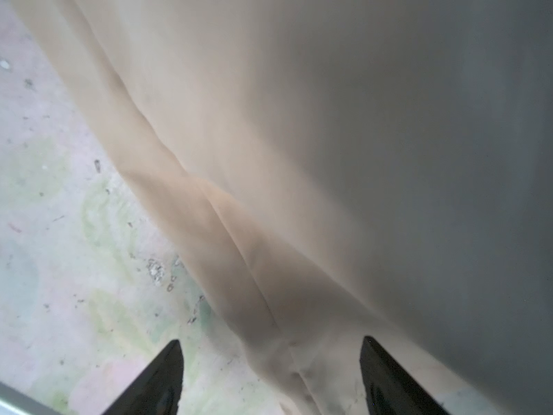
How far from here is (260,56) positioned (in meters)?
0.088

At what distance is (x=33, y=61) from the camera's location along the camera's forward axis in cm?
8.0

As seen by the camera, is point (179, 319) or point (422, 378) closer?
point (179, 319)

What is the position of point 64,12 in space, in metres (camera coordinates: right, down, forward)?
(-0.073, -0.062, 0.078)

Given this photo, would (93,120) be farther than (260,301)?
No

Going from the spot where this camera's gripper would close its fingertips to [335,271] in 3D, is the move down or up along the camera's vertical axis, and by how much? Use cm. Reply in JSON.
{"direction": "up", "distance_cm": 2.4}

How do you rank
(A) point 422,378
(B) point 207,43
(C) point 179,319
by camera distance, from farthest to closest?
(A) point 422,378
(C) point 179,319
(B) point 207,43

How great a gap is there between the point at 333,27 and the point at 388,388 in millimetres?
116

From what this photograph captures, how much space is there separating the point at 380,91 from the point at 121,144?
0.104 metres

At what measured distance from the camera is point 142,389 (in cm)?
6.5

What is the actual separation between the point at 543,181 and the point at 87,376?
0.764 ft

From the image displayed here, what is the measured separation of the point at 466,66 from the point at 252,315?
0.442 feet

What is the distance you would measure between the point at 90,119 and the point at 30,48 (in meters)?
0.027

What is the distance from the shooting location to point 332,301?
115mm

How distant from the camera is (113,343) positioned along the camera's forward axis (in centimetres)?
10.5

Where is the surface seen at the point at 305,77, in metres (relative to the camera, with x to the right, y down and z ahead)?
(0.011, -0.047, 0.092)

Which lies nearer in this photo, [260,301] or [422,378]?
[260,301]

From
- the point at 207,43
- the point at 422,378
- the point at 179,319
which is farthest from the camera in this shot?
the point at 422,378

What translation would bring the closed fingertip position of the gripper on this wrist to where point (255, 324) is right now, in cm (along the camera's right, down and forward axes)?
(-0.5, 0.1, 1.9)

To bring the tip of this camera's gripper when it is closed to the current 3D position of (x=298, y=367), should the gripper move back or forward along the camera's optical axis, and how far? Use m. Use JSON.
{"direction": "forward", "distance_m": 0.026}

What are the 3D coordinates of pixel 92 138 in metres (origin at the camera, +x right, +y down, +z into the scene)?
(-0.071, -0.025, 0.087)

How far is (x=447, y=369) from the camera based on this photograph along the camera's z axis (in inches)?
5.19

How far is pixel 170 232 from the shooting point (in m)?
0.098

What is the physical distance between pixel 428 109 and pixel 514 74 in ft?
0.123

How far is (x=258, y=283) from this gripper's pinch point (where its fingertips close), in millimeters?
25

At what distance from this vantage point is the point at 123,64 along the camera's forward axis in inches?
3.30

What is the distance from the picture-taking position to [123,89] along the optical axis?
8.5cm
